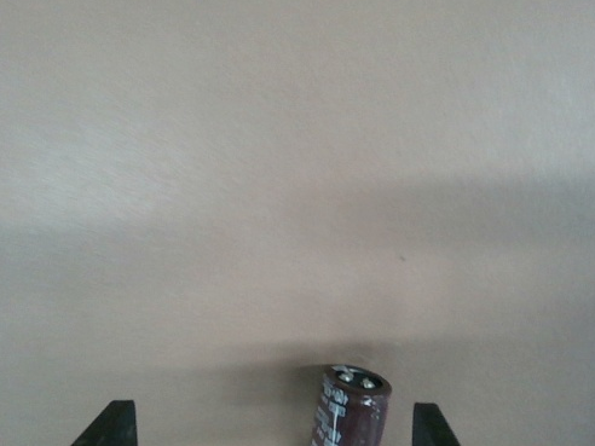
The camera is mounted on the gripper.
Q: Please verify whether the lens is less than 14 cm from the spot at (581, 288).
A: No
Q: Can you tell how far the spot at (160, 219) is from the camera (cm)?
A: 21.5 cm
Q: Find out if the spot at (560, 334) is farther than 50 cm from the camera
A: No
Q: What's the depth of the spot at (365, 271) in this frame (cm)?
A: 21.3 cm
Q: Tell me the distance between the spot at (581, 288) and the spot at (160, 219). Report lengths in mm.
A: 194 mm
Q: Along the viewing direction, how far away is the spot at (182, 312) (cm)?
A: 21.8 cm
